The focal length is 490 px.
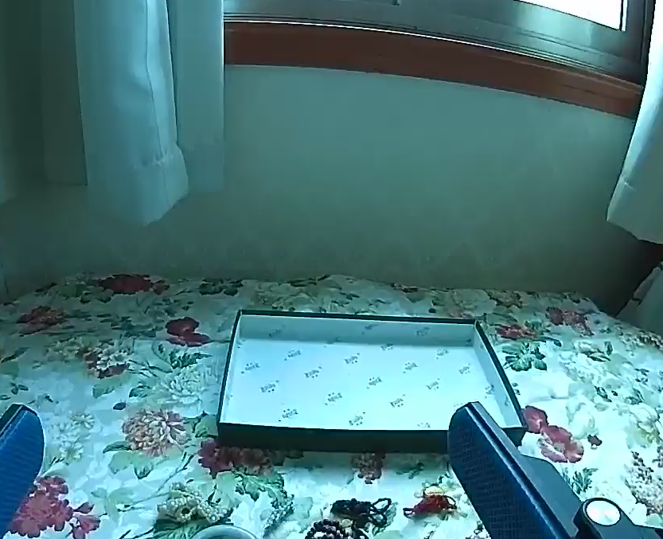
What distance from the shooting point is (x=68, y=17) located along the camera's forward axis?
585mm

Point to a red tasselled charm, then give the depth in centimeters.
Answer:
(429, 504), 42.2 centimeters

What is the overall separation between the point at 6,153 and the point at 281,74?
45.1 cm

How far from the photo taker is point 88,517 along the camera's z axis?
0.364m

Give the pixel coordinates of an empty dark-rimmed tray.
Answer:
(491, 369)

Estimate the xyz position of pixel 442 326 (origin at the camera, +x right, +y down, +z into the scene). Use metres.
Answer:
(0.156, 0.077, 0.669)

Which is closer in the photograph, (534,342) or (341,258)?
(534,342)

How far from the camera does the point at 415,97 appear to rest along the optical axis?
2.553 ft

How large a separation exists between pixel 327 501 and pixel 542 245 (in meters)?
0.710

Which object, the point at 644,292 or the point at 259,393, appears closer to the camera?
the point at 259,393

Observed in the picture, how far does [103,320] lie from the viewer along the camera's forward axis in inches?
26.48

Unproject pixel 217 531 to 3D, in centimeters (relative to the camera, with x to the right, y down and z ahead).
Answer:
(-9.1, 22.7, 37.3)

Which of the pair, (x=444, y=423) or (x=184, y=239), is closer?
(x=444, y=423)

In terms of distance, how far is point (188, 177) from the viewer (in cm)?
68.4

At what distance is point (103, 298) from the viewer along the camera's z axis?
0.722 meters

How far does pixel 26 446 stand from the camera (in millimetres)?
95

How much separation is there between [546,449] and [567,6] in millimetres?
856

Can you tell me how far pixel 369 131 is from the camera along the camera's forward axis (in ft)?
2.610

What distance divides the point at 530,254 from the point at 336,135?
18.03 inches
